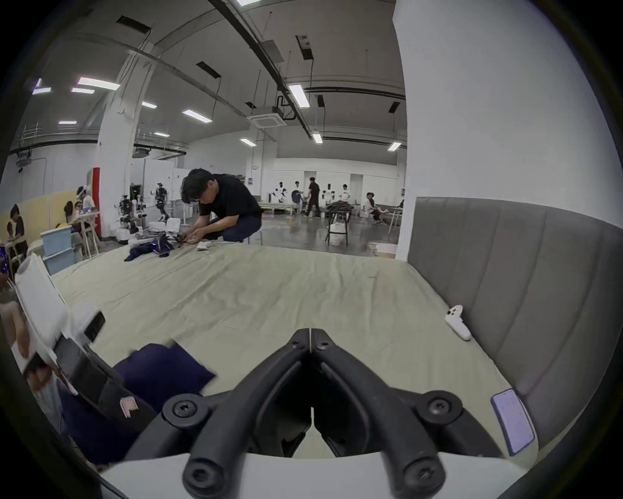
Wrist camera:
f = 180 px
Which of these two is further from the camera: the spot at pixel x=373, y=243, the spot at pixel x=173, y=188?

The spot at pixel x=173, y=188.

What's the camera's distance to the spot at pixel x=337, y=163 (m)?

7.92 m.

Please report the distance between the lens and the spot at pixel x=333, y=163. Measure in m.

7.93 m.

